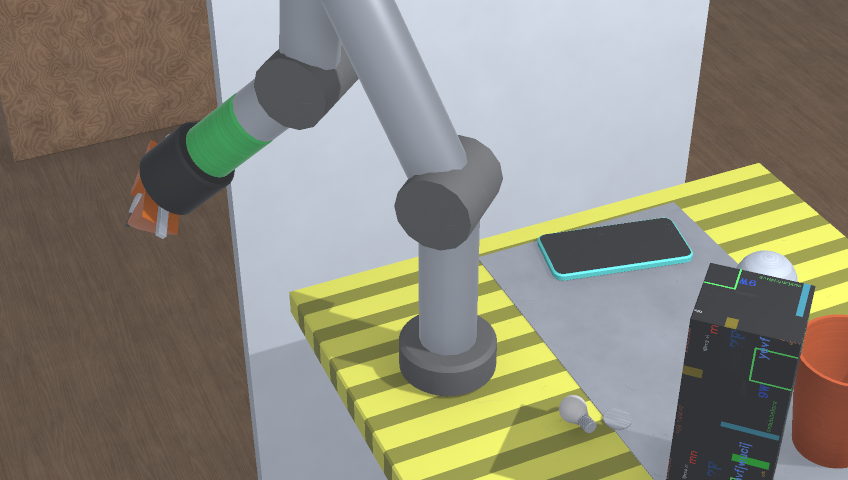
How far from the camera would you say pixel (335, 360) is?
48.5 inches or so.
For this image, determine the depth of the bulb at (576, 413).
The bulb at (576, 413) sits about 45.3 inches away.
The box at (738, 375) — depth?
Maybe 39.0 inches.
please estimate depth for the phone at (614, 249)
Depth: 53.0 inches.
